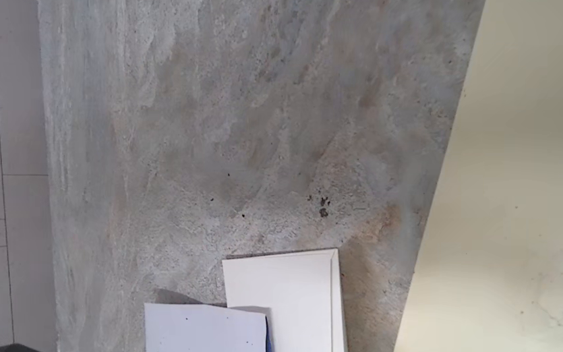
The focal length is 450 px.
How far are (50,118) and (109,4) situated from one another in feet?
0.722

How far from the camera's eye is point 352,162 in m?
0.251

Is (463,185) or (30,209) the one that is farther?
(30,209)

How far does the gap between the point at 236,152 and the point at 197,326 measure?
0.135 metres

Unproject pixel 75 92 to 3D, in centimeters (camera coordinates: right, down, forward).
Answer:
(-24.3, -8.7, 55.7)

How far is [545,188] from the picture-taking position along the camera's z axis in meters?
0.176

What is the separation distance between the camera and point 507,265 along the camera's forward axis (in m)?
0.185

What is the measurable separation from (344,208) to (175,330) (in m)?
0.203

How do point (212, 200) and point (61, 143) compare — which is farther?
point (61, 143)

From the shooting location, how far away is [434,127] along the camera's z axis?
21.6 centimetres

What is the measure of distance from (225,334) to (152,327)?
10.6 cm

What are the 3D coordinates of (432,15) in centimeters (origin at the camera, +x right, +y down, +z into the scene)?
(6.9, -6.6, 21.9)

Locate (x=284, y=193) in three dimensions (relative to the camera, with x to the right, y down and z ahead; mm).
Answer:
(2, 13, 290)

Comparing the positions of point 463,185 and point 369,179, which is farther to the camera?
point 369,179

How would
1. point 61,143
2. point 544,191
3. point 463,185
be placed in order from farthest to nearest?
point 61,143 → point 463,185 → point 544,191

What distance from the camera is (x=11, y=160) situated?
67.5 centimetres

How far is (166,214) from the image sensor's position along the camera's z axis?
40.2 centimetres

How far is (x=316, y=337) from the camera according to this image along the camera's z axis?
263mm

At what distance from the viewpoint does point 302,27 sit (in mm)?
282

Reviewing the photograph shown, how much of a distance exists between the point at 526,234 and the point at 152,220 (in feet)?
1.069

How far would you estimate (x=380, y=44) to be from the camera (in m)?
0.240

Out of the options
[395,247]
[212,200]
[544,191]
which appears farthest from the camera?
[212,200]

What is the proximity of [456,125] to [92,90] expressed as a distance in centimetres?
43.3
